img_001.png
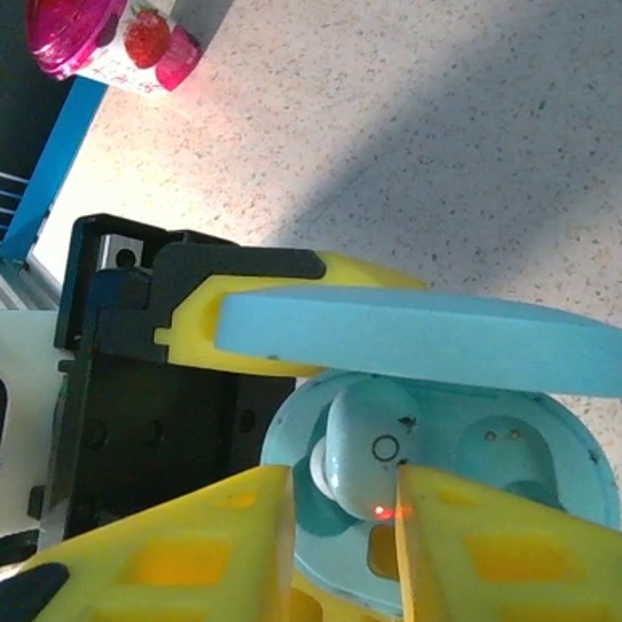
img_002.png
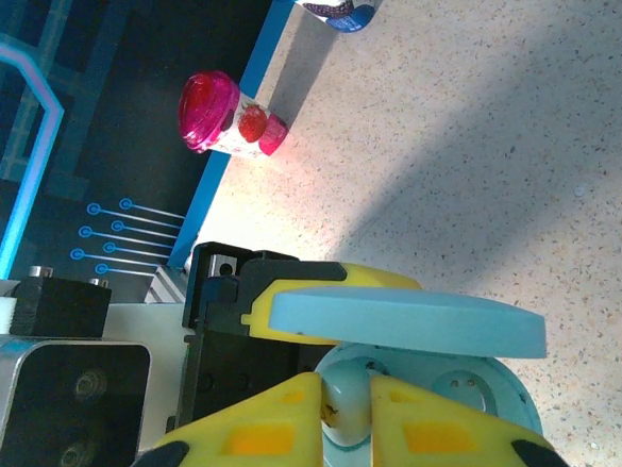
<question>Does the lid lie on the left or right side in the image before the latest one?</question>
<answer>right</answer>
